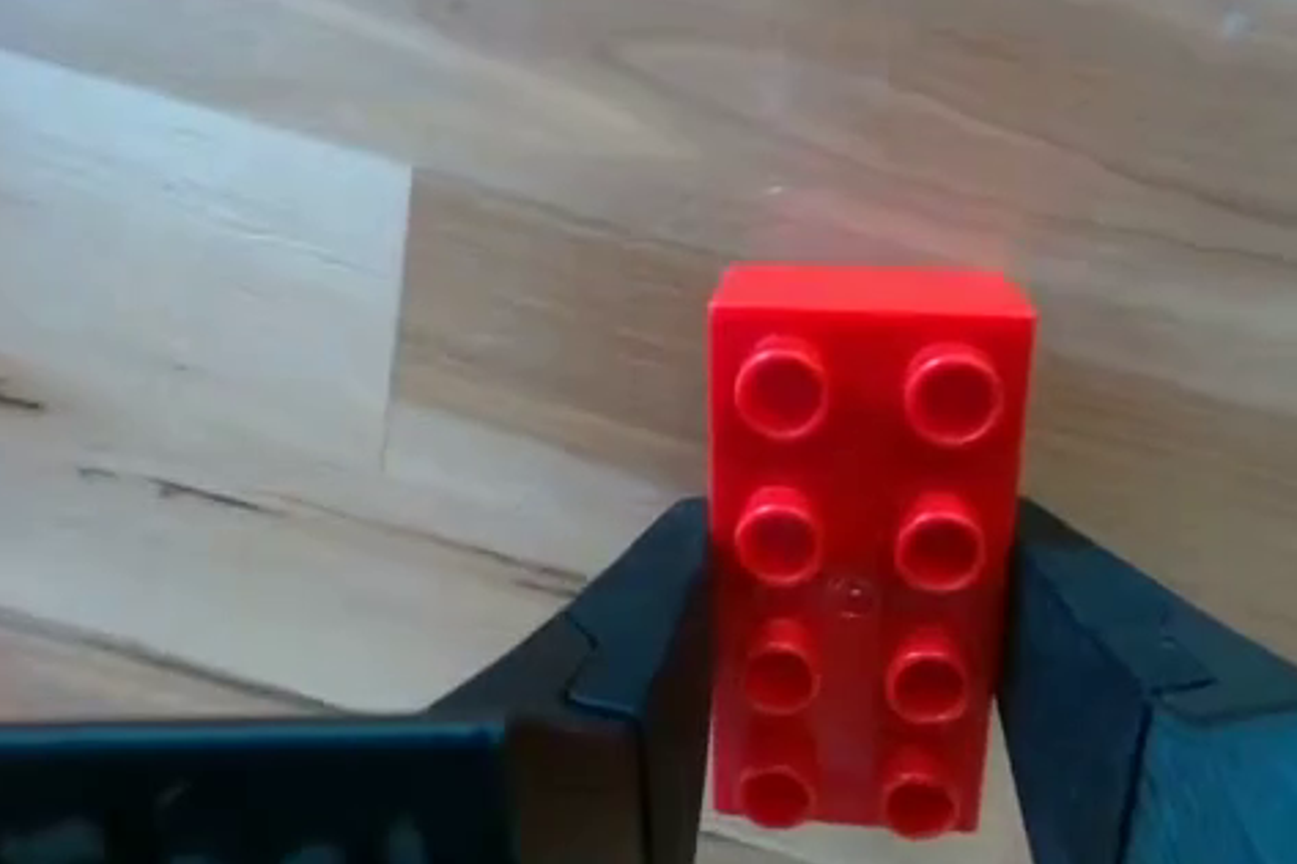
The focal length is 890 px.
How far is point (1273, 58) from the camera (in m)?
0.087
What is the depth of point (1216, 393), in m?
0.097
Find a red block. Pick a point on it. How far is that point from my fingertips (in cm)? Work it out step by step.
Where the fingertips would meet: pixel (841, 536), depth ≈ 10.9 cm
Red block: pixel (870, 357), depth ≈ 8.5 cm
Ahead = object depth - fingertip depth = 8.5 - 10.9 = -2.4 cm
Right of the fingertips ≈ 0.0 cm
Down from the fingertips ≈ -2.1 cm
Total distance = √(ahead² + right² + down²) = √((-2.4)² + 0.0² + (-2.1)²) = 3.2 cm
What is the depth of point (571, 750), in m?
0.048
